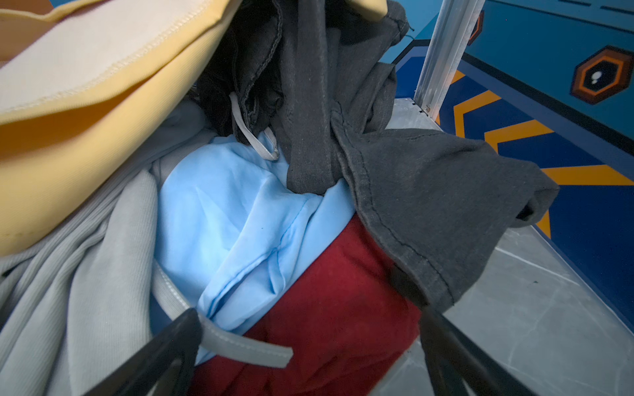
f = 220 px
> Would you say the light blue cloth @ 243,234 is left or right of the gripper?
left
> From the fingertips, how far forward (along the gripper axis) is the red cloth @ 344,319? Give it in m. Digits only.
0.023
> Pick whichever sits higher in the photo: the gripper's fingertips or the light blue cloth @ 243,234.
the light blue cloth @ 243,234
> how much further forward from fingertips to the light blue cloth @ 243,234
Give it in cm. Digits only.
3.7
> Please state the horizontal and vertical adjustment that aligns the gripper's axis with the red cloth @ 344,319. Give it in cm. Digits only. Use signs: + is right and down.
[2.2, 3.5]
